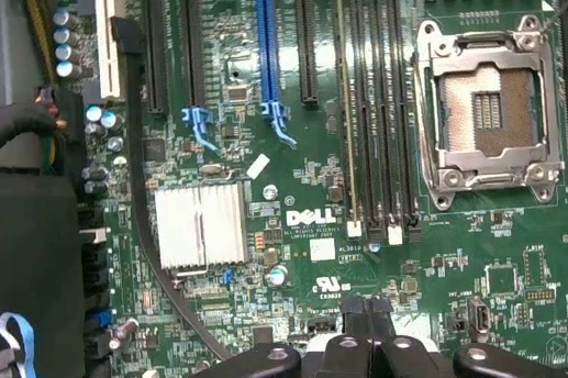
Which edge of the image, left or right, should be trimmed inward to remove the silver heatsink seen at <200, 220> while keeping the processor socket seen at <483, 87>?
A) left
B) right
A)
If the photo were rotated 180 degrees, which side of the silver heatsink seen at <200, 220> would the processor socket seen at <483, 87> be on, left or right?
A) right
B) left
B)
